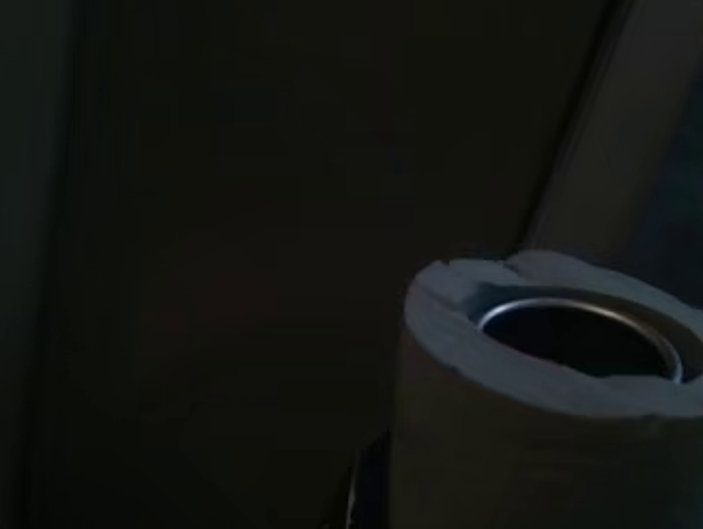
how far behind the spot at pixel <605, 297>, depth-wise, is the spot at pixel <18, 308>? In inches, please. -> 30.9 inches.
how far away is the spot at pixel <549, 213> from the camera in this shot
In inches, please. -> 18.1 inches.
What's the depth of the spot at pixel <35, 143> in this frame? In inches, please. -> 31.0 inches.
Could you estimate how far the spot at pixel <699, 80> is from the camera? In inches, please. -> 15.7 inches.
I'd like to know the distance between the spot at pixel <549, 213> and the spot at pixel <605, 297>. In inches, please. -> 15.5 inches.
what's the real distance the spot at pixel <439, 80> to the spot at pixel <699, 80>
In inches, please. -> 5.8 inches.
